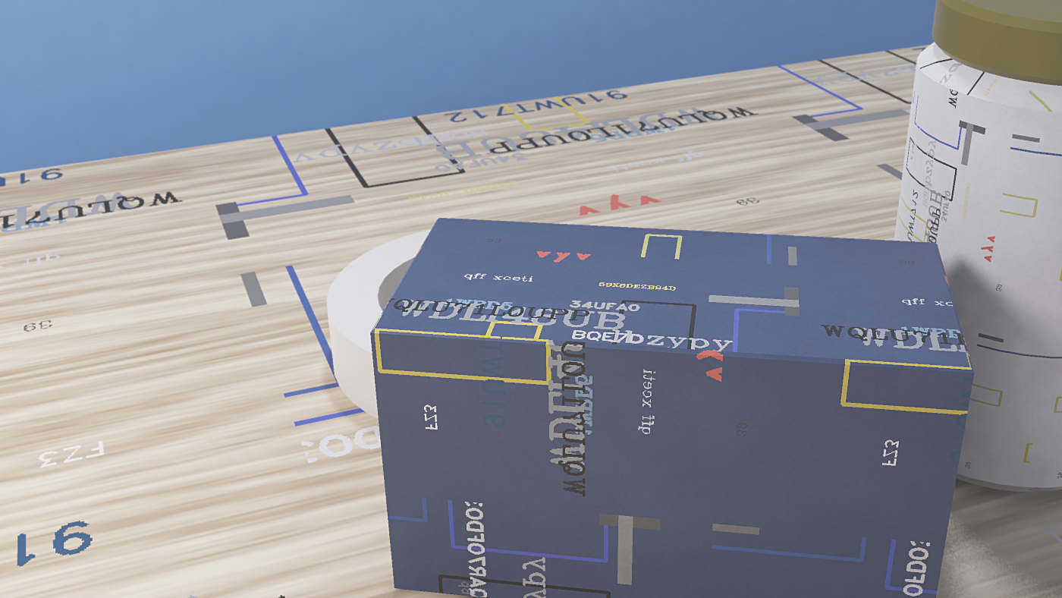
### How far back from the lens is the box @ <668, 413>? Reply in plain English.
It's about 274 millimeters away.

### Along the viewing direction, how far away is the spot at pixel <750, 384>? Reply in plain English.
It's roughly 267 millimeters from the lens.

### how far the spot at pixel <747, 40> from the box @ <668, 413>
Reply in plain English.
They're about 575 millimeters apart.

### Tell me the distance between the spot at pixel <919, 71> and the spot at pixel <750, 384>. Reply in plain English.
About 111 millimeters, straight-line.

### Check whether the spot at pixel <490, 361> lies at a greater depth than the spot at pixel <870, 195>. (Y/N)
N.

